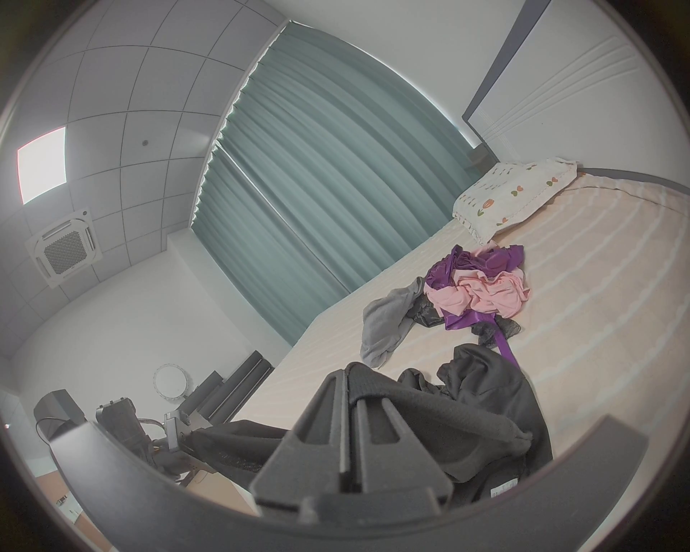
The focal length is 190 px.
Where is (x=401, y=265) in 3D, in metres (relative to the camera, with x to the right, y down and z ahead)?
(0.364, -0.071, 1.164)

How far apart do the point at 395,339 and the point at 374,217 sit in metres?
1.280

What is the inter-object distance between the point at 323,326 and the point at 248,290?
1.922m

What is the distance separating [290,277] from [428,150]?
1960 millimetres

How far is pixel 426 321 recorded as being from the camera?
1.595ft

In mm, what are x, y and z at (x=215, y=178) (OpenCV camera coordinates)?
(-1730, -1314, 2010)

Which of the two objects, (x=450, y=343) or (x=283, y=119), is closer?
(x=450, y=343)

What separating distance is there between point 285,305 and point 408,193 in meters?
2.076

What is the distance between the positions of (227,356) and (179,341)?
76.4 centimetres

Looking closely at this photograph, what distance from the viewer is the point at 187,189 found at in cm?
201.9

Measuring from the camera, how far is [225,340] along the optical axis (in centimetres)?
249.3

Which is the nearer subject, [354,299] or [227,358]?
[354,299]

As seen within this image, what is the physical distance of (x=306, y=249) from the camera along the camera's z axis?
1994mm

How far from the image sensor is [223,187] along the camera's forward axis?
2.020 m

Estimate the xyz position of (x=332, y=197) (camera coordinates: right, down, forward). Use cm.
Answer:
(-10.5, -71.9, 162.9)

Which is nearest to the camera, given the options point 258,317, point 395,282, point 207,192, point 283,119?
point 395,282

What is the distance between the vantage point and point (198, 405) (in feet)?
5.370

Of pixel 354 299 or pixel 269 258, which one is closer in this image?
pixel 354 299

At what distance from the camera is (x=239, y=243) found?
233.3 cm

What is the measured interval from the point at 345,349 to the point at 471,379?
1.823 ft

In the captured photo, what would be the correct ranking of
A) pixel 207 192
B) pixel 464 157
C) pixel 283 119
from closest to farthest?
pixel 464 157 → pixel 283 119 → pixel 207 192

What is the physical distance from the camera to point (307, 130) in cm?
140.3

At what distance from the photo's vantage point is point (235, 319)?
256.1 centimetres
